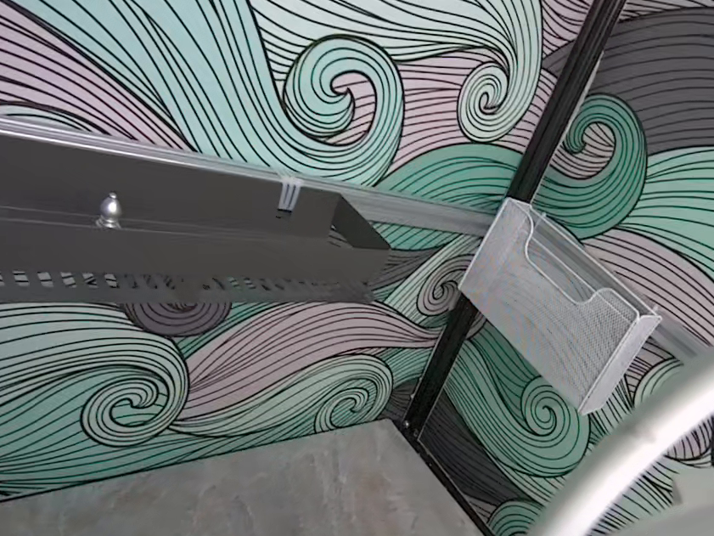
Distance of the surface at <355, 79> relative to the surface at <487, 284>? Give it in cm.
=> Roughly 31.8 cm.
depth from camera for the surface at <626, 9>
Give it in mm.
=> Maybe 776 mm.
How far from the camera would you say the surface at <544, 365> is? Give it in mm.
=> About 750 mm.
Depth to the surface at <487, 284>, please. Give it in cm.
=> 82.8 cm or so.
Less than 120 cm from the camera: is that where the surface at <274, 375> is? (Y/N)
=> Y
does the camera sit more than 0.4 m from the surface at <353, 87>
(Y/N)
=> Y
